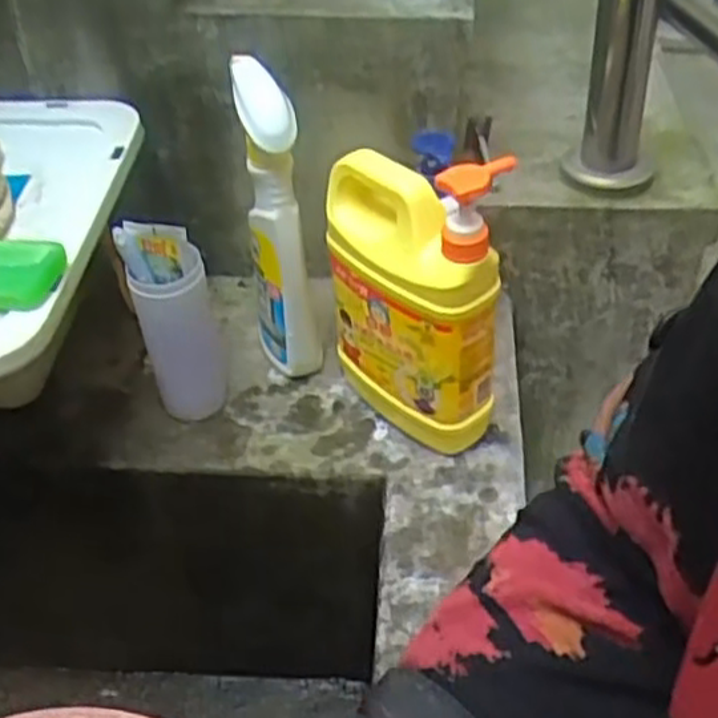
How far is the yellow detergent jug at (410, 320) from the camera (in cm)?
69.8
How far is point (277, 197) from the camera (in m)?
0.73
